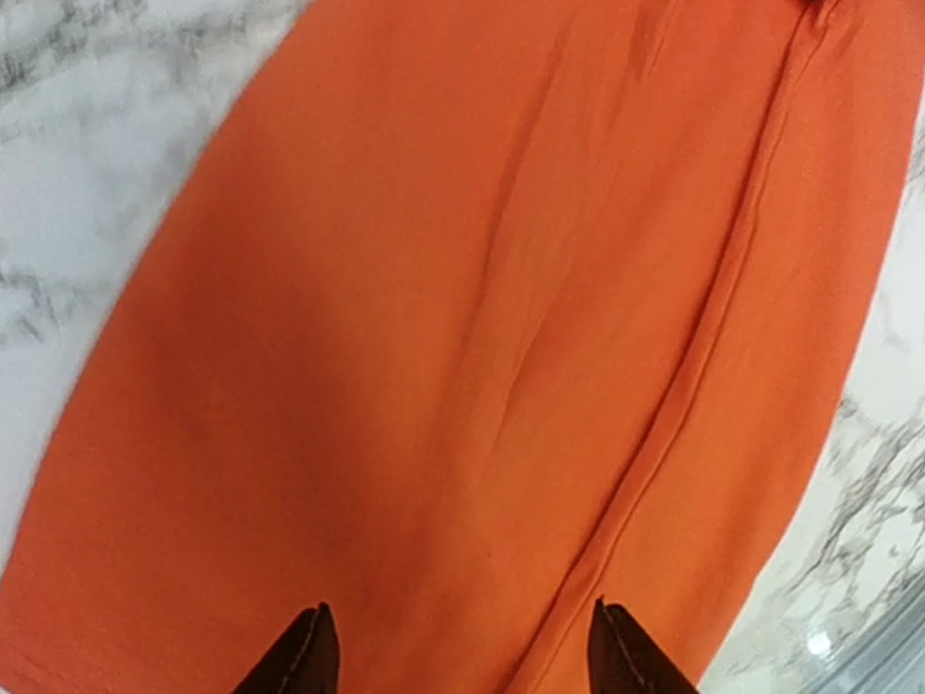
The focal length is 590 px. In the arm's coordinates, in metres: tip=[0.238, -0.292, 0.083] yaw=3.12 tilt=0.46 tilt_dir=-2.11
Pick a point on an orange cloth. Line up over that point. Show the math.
Orange cloth: at (472, 353)
Going straight down, the gripper lands at: (404, 510)
Error right in the image ~ 0.020 m
Error up in the image ~ 0.044 m
Image right, in the arm's axes = (cos(yaw), sin(yaw)) = (cos(3.12), sin(3.12)) = (-1.000, 0.022)
Image up, in the arm's axes = (-sin(yaw), cos(yaw)) = (-0.022, -1.000)
Move = error right * image right + error up * image up = 0.020 * (-1.000, 0.022) + 0.044 * (-0.022, -1.000) = (-0.021, -0.044) m
Target = tip + move = (0.238, -0.292) + (-0.021, -0.044) = (0.217, -0.336) m
Length of the move = sqrt((-0.021)**2 + (-0.044)**2) = 0.049 m
Lined up already (within 0.02 m)? 0.049 >= 0.02, so no
